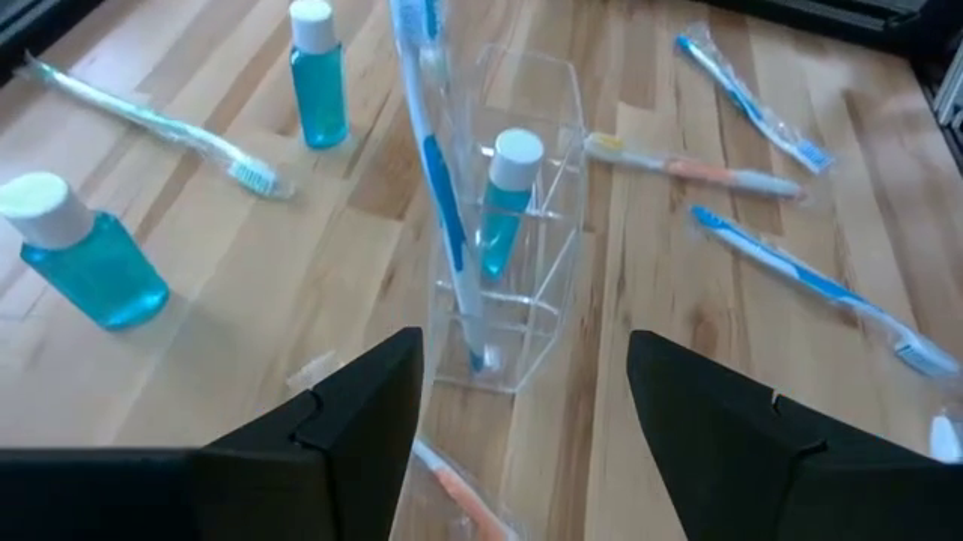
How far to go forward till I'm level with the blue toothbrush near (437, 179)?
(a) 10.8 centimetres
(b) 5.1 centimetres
(a) 10.8 centimetres
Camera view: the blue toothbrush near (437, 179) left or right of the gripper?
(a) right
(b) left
(b) left
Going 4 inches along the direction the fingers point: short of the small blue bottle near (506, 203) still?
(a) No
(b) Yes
(b) Yes
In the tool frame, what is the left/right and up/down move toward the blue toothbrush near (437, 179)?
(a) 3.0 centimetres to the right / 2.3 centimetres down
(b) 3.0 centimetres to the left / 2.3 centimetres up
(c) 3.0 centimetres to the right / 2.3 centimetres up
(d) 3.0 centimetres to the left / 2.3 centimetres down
(b) 3.0 centimetres to the left / 2.3 centimetres up
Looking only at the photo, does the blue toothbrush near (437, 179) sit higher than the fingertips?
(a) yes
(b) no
(a) yes
